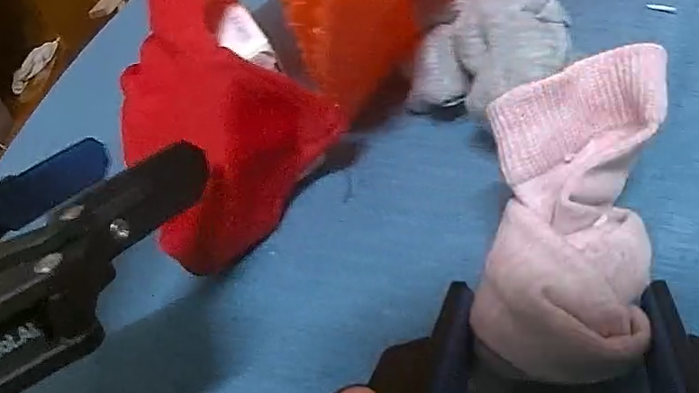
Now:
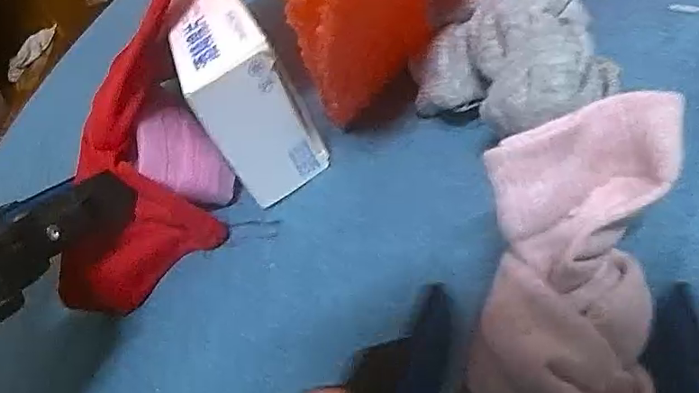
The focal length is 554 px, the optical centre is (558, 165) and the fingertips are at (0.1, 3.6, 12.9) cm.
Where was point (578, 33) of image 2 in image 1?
[556, 30]
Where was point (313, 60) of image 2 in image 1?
[311, 60]
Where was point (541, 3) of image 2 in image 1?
[521, 3]
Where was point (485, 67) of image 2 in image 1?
[470, 63]
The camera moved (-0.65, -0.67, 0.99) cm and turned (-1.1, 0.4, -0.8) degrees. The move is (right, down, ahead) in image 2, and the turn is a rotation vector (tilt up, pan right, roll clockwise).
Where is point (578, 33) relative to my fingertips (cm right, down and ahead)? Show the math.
Same point in image 1: (556, 30)
Lens distortion: small
With the camera's turn undone = (556, 30) rotated by (1.1, -0.4, 0.8) degrees = (554, 19)
Parallax in x = 554 - 578 = -24 px
Pixels from centre = 554 - 558 = -4 px
Depth = (focal length × move right - pixels from centre × move ahead) / parallax = (554 × (-0.65) - (-4) × 0.99) / (-24) = (-360.1 - (-3.96)) / (-24) = -356.14 / (-24) = 14.8 cm
Right of the camera = (x - centre x) × depth / focal length = (578 - 558) × 14.8 / 554 = 0.5 cm
Down from the camera = (y - centre y) × depth / focal length = (33 - 165) × 14.8 / 554 = -3.5 cm
Offset = (right, down, depth) - fingertips = (0.5, -3.5, 14.8) - (0.1, 3.6, 12.9) = (0.4, -7.1, 1.9) cm
Would closing now pinch that exact spot? no
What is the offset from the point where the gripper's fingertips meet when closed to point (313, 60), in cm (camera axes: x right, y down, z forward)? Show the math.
Same point in image 1: (311, 60)
Lens distortion: too large to triangulate
Depth ≈ 13.5 cm
Right of the camera ≈ -6.5 cm
Down from the camera ≈ -2.8 cm
Offset = (right, down, depth) - fingertips = (-6.5, -2.8, 13.5) - (0.1, 3.6, 12.9) = (-6.6, -6.4, 0.6) cm
Would closing now pinch that exact spot? no
